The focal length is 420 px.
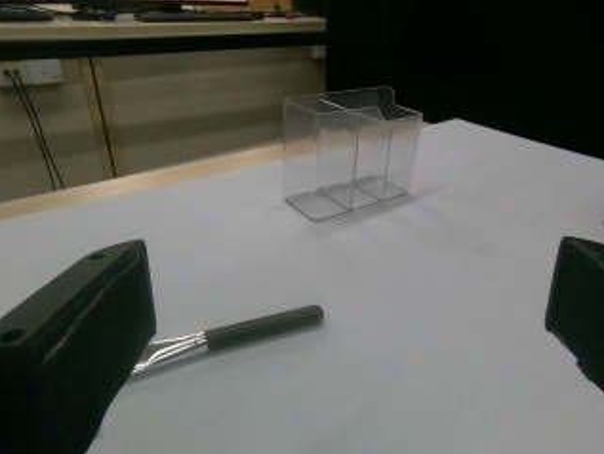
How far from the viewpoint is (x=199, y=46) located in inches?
44.42

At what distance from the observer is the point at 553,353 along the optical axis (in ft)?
0.812

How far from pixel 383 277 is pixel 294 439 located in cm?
14.5

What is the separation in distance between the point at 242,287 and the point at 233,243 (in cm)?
5.9

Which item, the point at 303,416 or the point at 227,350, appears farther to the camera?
the point at 227,350

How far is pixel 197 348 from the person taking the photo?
24.0 centimetres

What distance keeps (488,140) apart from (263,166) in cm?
34.9

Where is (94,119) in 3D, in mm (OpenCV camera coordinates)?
(-680, -353, 1361)

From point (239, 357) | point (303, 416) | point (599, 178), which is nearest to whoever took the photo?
point (303, 416)

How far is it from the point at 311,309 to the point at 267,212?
0.152 metres

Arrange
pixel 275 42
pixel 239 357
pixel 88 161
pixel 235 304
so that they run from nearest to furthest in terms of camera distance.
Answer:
pixel 239 357 < pixel 235 304 < pixel 275 42 < pixel 88 161

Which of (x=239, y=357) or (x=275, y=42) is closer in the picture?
(x=239, y=357)

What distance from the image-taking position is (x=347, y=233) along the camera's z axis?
363 mm

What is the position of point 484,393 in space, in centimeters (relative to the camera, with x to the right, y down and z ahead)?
(9.9, 9.0, 22.1)

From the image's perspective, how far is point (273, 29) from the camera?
1.274 meters

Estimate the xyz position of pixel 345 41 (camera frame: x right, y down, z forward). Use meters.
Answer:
(0.148, -0.626, 1.387)

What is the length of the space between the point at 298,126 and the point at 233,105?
1.381 m

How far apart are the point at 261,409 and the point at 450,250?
0.694 ft

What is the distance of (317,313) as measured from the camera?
0.261 m

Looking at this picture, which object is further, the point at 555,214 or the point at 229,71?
the point at 229,71

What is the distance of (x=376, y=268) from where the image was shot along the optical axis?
1.052 feet

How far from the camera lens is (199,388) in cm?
22.0

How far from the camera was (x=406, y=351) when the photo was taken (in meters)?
0.246
